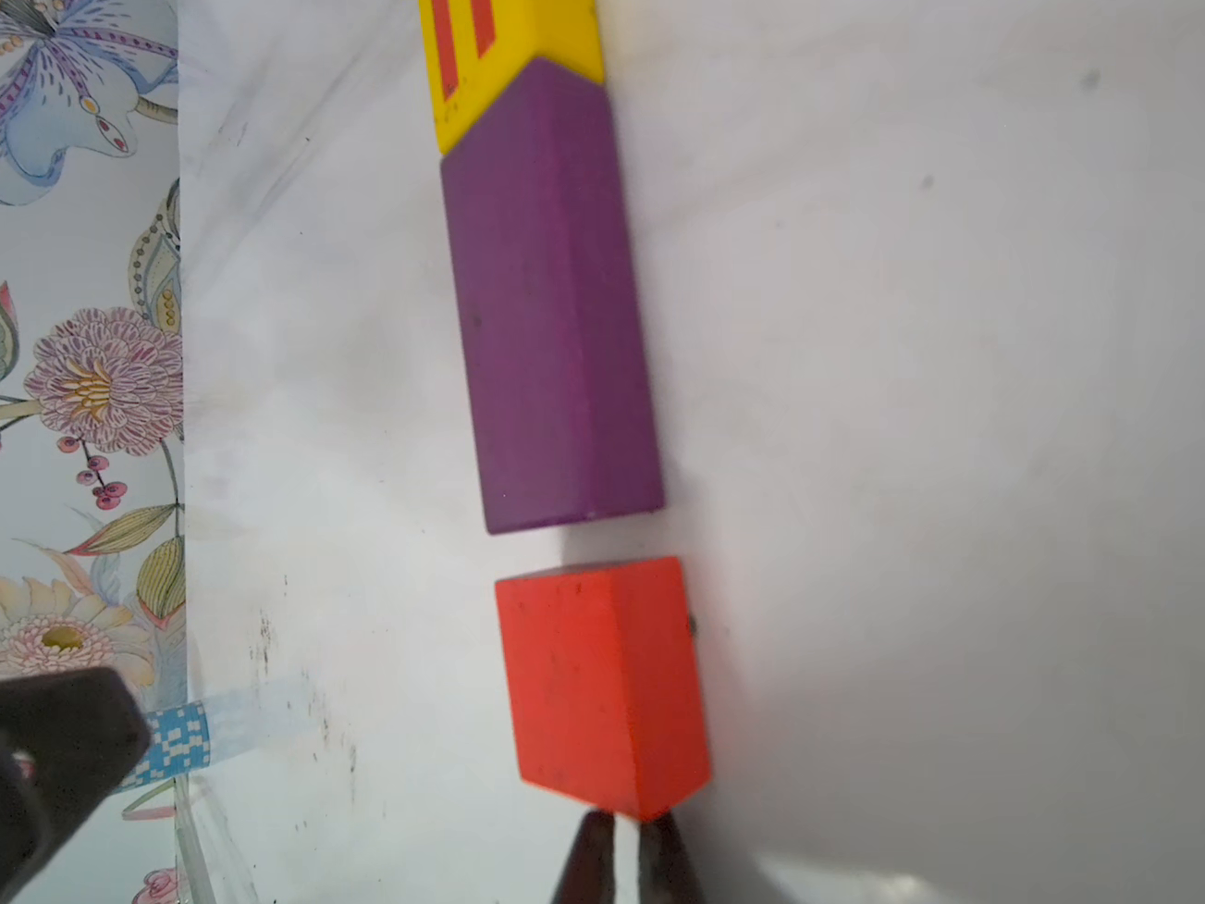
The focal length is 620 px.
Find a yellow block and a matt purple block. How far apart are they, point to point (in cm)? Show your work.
Yellow block: pixel (516, 12), depth ≈ 8.3 cm
Matt purple block: pixel (534, 192), depth ≈ 8.3 cm
Difference in the image plane ≈ 2.3 cm
Depth difference = 8.3 − 8.3 = 0.0 cm
Total distance = √(difference in the image plane² + depth difference²) = √(2.3² + 0.0²) = 2.3 cm
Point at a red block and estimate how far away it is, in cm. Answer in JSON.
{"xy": [596, 625], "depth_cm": 7.9}
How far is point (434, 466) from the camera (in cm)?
13.8
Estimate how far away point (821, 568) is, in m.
0.072
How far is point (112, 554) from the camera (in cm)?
42.8
